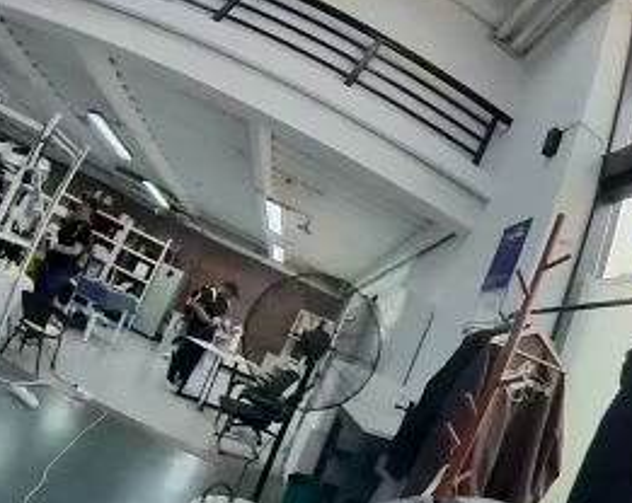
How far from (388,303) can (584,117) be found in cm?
189.5

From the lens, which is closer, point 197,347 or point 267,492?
point 267,492

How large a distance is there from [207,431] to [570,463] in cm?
348.0

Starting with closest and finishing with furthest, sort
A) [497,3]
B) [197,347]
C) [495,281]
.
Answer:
[495,281]
[497,3]
[197,347]

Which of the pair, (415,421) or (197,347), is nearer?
(415,421)

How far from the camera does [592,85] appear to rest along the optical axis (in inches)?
76.17

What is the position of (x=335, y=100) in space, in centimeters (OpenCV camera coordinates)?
(10.8, -112.7, 275.6)

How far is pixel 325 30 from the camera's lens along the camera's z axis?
319.0 cm

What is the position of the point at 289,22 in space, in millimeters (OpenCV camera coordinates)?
(-317, -2005, 3171)

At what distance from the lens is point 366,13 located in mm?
3372

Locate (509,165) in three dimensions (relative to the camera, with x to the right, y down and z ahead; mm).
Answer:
(1484, -744, 2657)

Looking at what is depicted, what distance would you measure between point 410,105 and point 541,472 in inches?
119.37

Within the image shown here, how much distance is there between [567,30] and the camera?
293.2 centimetres

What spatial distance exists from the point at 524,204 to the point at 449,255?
1.025 metres

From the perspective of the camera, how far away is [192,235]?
21.685 feet

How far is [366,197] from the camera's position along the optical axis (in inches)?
153.14

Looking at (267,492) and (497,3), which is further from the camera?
(497,3)

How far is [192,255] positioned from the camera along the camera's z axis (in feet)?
21.524

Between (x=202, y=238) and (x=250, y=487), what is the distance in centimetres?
497.4

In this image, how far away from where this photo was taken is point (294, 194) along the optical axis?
4685mm

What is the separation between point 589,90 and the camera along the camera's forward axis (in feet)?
6.314

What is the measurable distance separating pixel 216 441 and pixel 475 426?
10.638 feet

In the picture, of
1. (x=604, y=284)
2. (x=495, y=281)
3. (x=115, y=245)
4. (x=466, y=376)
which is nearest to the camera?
(x=466, y=376)
